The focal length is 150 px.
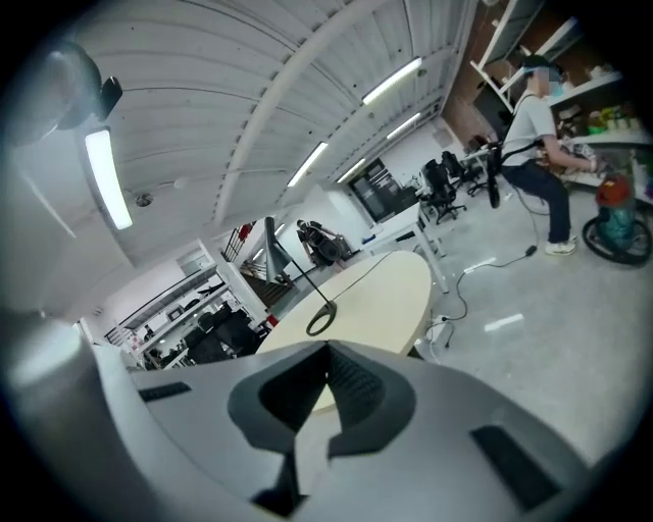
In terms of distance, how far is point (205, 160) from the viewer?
1501 mm

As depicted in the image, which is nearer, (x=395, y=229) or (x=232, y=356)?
(x=395, y=229)

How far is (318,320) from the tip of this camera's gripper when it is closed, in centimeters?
57.3

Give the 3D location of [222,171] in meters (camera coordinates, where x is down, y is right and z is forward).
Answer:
(-1.396, -1.572, 1.825)

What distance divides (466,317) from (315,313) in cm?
105.4

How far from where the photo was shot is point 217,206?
252.8 cm

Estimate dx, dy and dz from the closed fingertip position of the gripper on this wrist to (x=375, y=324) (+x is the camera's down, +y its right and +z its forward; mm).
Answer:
(110, 137, 292)

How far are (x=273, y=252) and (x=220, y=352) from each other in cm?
202.4

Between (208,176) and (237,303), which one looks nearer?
(208,176)

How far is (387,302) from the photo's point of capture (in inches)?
18.04

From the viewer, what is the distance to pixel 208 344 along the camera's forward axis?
162.0cm

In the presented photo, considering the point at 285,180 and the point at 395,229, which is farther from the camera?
the point at 285,180

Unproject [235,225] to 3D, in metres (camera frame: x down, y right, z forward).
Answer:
(-0.952, -2.243, 3.319)

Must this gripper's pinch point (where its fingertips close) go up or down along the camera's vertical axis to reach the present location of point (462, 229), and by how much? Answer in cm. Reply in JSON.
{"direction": "up", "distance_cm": 57.1}

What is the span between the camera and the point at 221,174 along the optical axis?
6.433 ft

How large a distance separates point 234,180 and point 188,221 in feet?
4.076

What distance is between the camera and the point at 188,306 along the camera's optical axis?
191.3 cm

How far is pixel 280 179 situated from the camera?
3.407 m

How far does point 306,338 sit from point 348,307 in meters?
0.209

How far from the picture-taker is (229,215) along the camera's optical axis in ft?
10.497

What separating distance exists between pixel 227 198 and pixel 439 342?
11.237 feet

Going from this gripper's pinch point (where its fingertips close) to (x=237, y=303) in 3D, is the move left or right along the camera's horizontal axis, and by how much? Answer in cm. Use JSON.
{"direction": "left", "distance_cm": 177.6}

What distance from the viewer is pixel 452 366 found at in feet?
2.161

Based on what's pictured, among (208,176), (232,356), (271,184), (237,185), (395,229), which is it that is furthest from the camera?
(271,184)

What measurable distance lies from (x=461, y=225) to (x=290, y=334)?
2722 millimetres

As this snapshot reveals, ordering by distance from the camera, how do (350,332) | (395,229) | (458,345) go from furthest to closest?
1. (395,229)
2. (458,345)
3. (350,332)

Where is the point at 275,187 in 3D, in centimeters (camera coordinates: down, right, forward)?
(-200.7, -134.4, 358.5)
